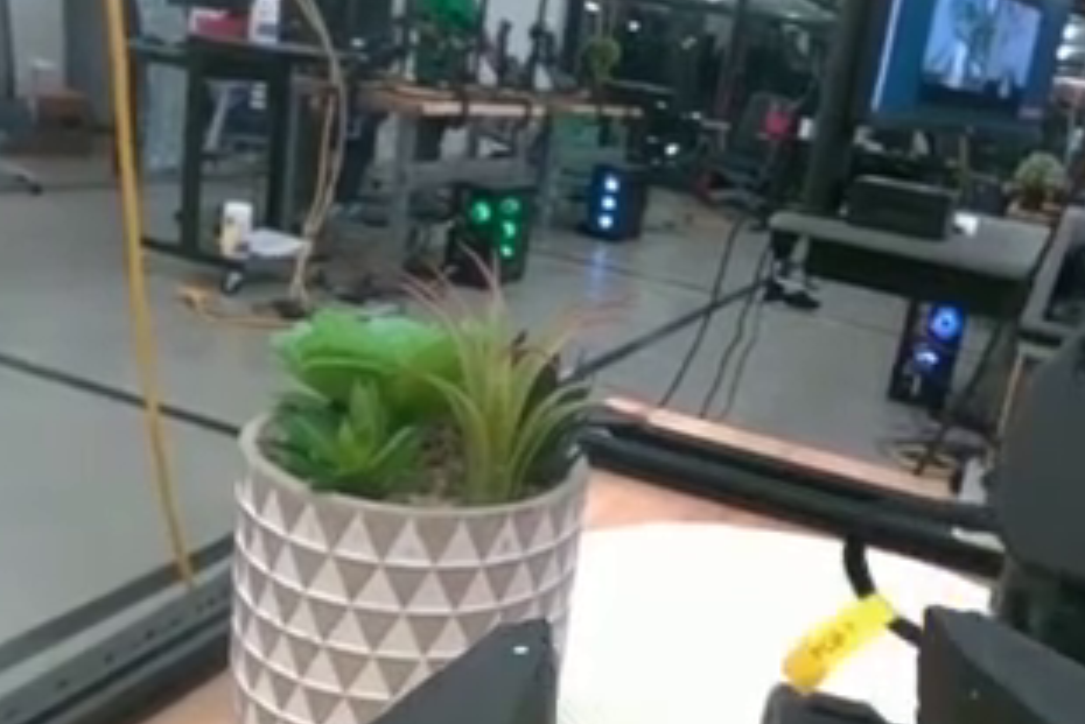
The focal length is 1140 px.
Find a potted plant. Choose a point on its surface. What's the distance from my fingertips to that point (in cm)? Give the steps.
Where the fingertips would meet: at (727, 646), depth ~ 11.0 cm
Potted plant: at (414, 480), depth ~ 40.9 cm
Ahead = object depth - fingertip depth = 40.9 - 11.0 = 29.9 cm
Right of the fingertips ~ -8.5 cm
Down from the fingertips ~ -0.7 cm
Total distance = sqrt(ahead**2 + right**2 + down**2) = sqrt(29.9**2 + (-8.5)**2 + (-0.7)**2) = 31.1 cm
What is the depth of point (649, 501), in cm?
76.8
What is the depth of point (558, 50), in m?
5.313
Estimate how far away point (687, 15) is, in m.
5.170
